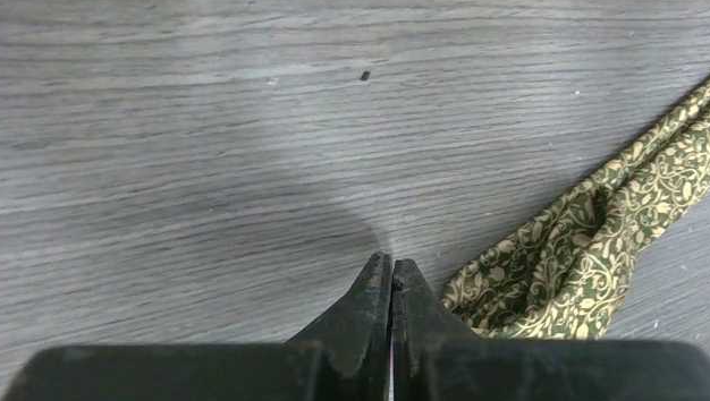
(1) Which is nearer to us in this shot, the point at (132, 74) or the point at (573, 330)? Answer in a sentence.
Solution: Measured from the camera, the closer of the point at (132, 74) and the point at (573, 330) is the point at (132, 74).
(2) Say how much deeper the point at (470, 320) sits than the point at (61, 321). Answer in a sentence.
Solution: Depth-wise, the point at (470, 320) exceeds the point at (61, 321) by 4.2 cm.
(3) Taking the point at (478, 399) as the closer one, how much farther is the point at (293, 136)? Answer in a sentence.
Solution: How much farther the point at (293, 136) is than the point at (478, 399) from the camera: 10.3 cm.
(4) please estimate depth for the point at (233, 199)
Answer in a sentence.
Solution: The picture puts the point at (233, 199) at a depth of 13.3 cm.
